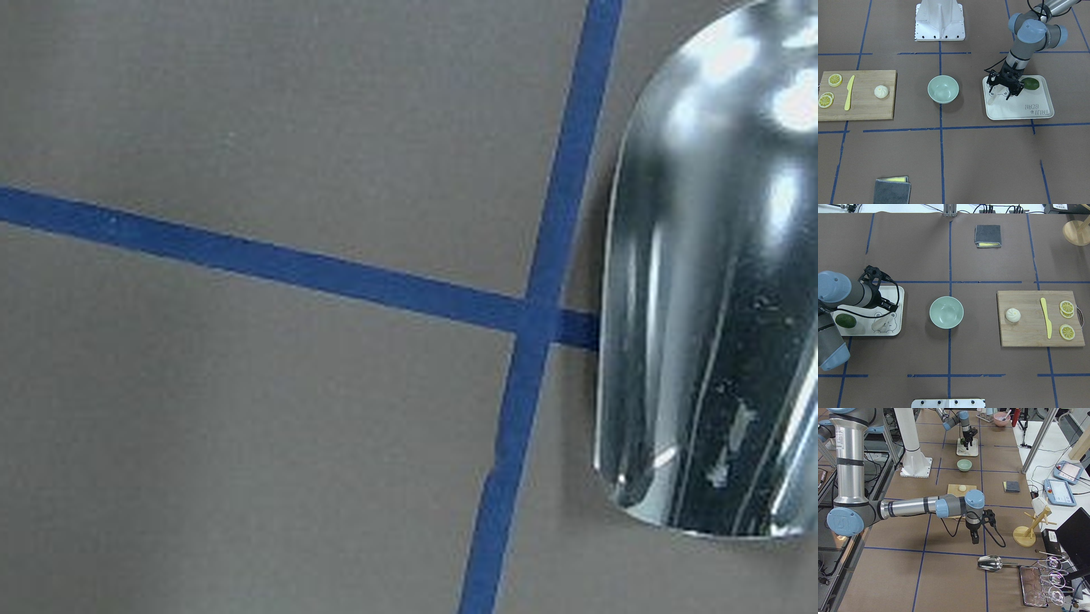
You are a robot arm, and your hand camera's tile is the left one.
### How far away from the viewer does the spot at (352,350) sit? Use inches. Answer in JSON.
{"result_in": 14.1}

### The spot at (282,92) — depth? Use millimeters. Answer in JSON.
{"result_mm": 360}

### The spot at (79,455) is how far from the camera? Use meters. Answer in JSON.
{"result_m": 0.349}

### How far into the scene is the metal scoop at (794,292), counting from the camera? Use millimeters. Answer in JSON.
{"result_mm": 339}

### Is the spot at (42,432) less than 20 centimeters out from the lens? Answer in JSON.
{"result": false}

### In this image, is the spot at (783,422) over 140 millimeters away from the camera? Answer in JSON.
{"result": true}

